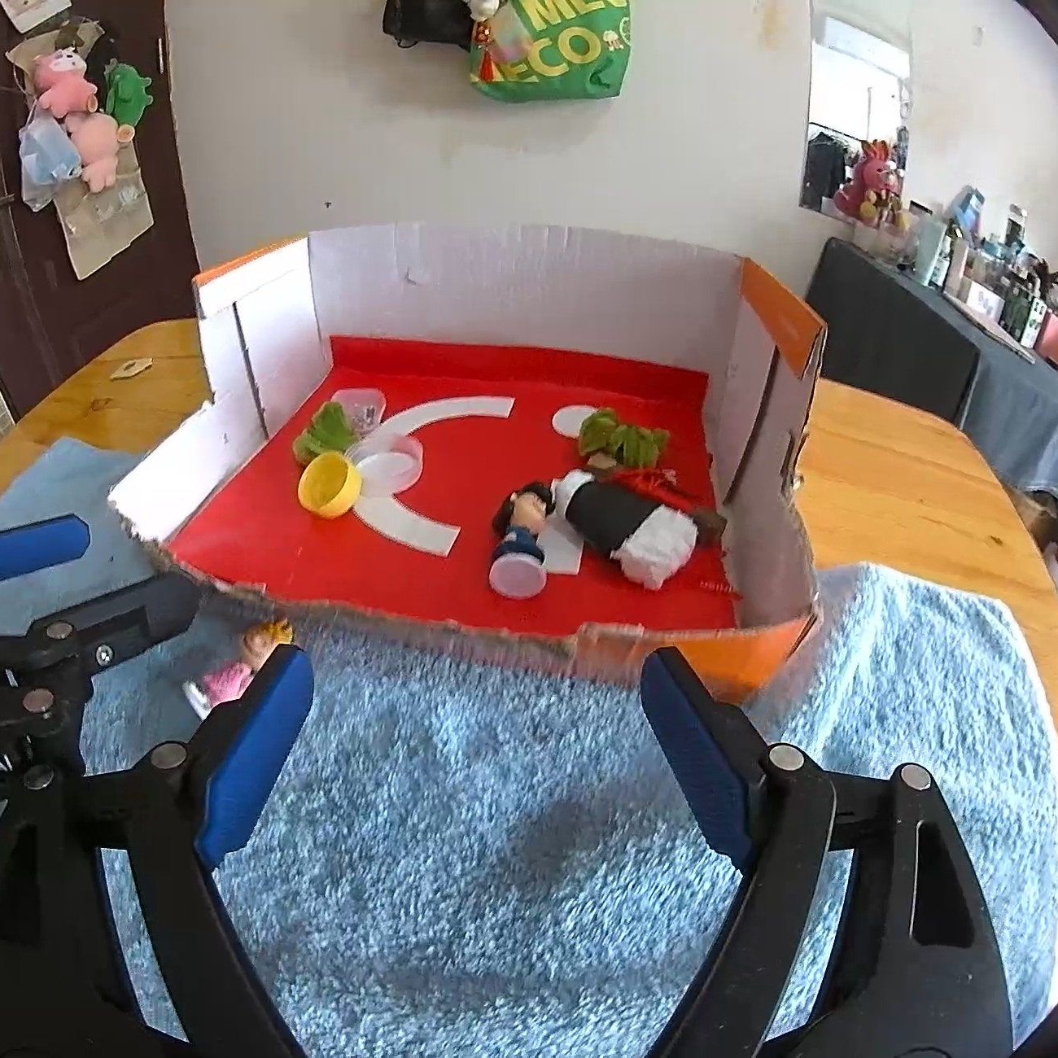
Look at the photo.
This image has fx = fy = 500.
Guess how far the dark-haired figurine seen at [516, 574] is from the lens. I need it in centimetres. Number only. 18.7
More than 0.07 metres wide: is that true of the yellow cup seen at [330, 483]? no
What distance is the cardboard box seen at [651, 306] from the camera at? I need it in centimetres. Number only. 26.4
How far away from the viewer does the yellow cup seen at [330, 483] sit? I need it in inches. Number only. 9.0
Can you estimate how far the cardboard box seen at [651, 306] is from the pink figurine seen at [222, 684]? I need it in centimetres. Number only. 28.9
